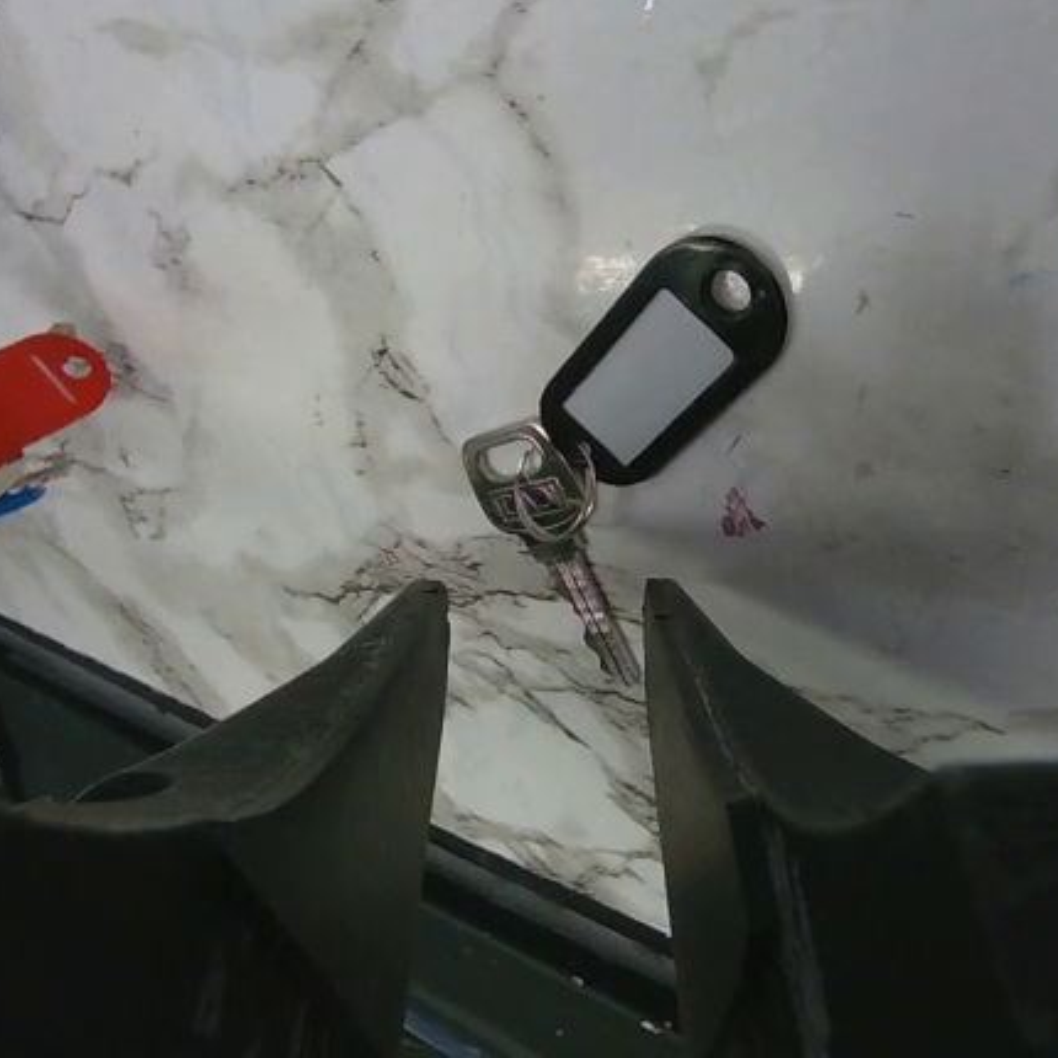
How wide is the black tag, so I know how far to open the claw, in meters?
0.022
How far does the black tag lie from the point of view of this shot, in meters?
0.135
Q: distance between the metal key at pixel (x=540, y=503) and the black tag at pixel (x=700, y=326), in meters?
0.049
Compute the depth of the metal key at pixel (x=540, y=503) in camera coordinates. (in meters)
0.169
